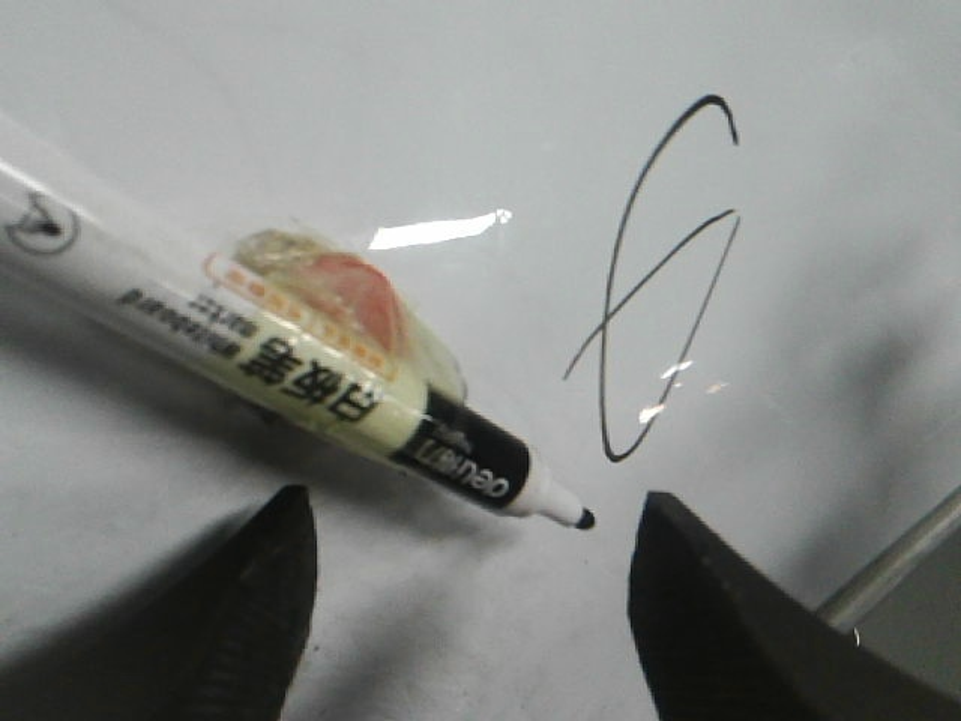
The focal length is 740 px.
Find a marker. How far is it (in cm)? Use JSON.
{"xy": [221, 319], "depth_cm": 9.8}
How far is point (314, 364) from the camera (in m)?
0.11
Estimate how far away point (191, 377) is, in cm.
12.1
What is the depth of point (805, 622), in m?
0.08
